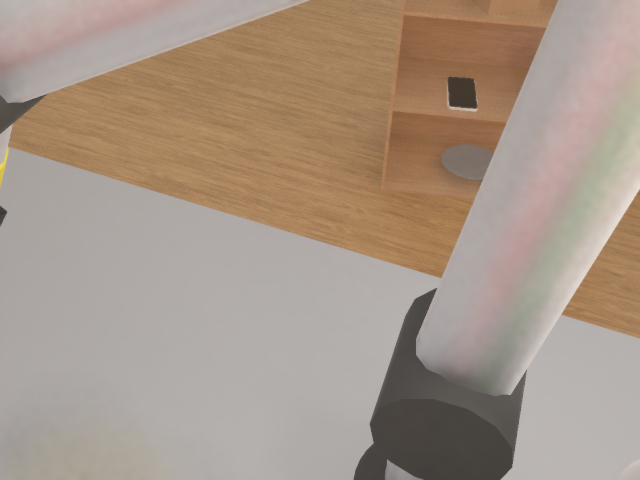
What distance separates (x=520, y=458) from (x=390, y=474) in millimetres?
147

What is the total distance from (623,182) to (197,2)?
0.616 feet

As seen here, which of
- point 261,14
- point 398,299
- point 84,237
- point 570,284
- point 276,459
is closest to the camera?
point 261,14

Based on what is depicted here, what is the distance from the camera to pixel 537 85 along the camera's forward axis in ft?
0.95

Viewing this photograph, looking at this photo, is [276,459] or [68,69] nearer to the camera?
[68,69]

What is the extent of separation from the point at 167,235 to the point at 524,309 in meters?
0.51

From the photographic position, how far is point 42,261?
747mm

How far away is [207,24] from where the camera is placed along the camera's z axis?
1.017ft

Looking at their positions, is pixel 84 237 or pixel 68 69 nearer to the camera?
pixel 68 69

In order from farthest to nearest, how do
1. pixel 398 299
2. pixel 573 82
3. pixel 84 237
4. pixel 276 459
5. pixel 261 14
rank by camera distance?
pixel 84 237
pixel 398 299
pixel 276 459
pixel 261 14
pixel 573 82

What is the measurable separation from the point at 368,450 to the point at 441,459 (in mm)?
142

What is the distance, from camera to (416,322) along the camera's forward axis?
1.481 feet

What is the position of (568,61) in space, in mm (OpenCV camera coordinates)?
(93, -67, 271)

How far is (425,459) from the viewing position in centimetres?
43.1

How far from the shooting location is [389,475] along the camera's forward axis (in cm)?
51.0

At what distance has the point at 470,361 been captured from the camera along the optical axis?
384mm

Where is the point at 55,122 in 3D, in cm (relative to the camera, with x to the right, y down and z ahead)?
(-81.0, -36.0, 221.8)

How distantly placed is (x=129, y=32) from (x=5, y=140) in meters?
0.16

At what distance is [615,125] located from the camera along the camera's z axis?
273mm

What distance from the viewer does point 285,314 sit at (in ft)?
2.31

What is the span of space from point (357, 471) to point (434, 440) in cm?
14.9

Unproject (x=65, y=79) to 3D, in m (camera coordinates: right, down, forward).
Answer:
(-0.125, -0.079, 0.357)

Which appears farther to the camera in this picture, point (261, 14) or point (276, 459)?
point (276, 459)
